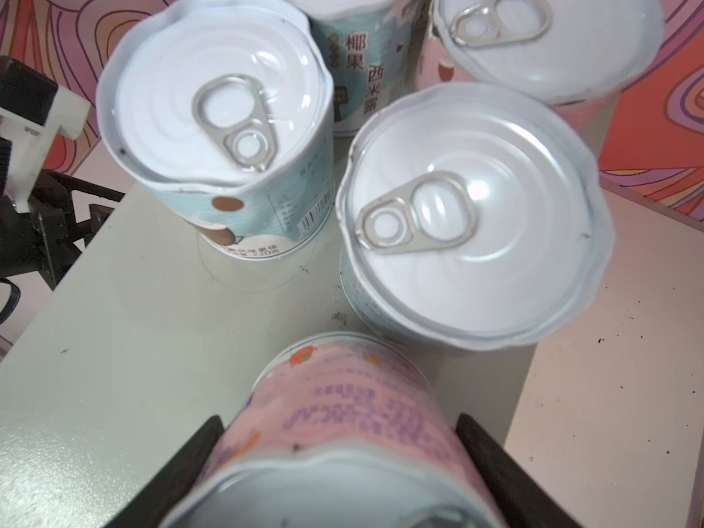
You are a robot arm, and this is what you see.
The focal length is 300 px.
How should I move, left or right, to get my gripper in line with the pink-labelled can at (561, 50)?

right

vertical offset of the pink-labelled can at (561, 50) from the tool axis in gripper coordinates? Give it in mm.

up by 102 millimetres

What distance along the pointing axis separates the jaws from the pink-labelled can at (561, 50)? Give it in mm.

54 millimetres

